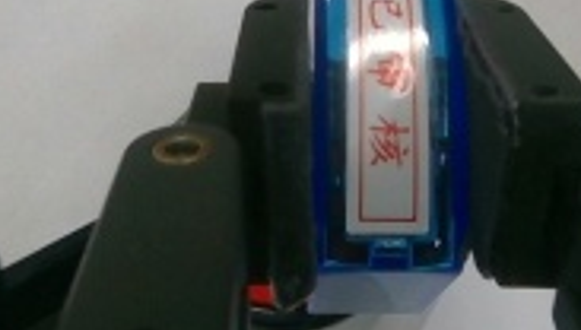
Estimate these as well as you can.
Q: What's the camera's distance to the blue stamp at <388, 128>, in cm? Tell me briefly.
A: Measured from the camera, the blue stamp at <388, 128> is 9.5 cm away.
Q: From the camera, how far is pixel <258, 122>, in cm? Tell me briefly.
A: The distance between the lens and pixel <258, 122> is 8.5 cm.
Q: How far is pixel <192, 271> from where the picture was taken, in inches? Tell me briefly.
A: In this image, the depth of pixel <192, 271> is roughly 2.5 in.
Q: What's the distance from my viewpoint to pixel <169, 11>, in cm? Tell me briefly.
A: The z-distance from the camera to pixel <169, 11> is 21.2 cm.
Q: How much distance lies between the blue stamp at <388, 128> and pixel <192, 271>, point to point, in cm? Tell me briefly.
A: The real-world distance between the blue stamp at <388, 128> and pixel <192, 271> is approximately 4.1 cm.
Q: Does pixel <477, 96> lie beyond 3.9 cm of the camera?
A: yes
